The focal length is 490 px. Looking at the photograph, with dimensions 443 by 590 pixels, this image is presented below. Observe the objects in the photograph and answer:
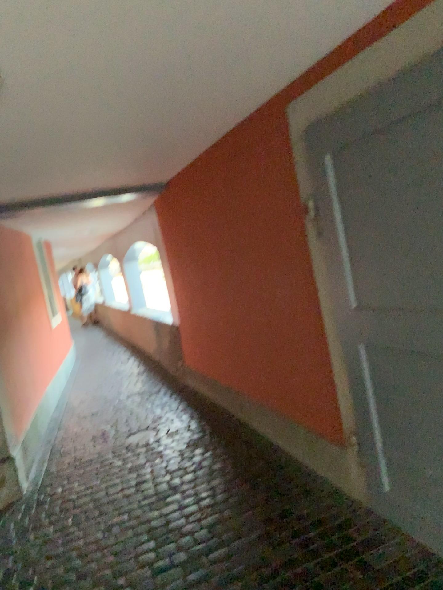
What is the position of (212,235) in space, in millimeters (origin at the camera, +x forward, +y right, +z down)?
(3660, -61, -400)

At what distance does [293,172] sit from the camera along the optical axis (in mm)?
2426

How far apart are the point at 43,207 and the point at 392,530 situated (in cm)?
347

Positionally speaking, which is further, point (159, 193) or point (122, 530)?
point (159, 193)

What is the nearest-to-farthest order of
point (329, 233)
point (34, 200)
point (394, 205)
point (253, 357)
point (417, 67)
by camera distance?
point (417, 67)
point (394, 205)
point (329, 233)
point (253, 357)
point (34, 200)

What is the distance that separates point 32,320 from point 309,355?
3.21m

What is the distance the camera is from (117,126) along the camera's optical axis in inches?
94.3

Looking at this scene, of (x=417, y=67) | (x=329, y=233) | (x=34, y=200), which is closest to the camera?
(x=417, y=67)

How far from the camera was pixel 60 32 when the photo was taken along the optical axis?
139 centimetres

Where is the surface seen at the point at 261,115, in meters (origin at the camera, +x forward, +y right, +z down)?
(2.63, 0.22, -0.93)

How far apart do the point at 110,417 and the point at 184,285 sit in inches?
55.3

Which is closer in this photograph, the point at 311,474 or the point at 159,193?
the point at 311,474

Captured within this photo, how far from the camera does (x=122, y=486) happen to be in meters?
3.16

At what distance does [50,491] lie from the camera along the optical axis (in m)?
3.29

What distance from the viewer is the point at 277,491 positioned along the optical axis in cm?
276

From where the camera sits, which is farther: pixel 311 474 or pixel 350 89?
pixel 311 474

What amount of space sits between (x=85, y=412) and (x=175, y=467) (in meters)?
1.85

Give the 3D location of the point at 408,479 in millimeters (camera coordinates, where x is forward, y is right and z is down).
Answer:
(2070, 794, 807)

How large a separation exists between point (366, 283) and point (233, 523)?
4.69 ft

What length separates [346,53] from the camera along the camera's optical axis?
6.35 ft

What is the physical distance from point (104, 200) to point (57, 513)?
257 centimetres

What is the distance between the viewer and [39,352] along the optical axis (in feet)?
15.9

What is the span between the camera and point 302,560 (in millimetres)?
2178
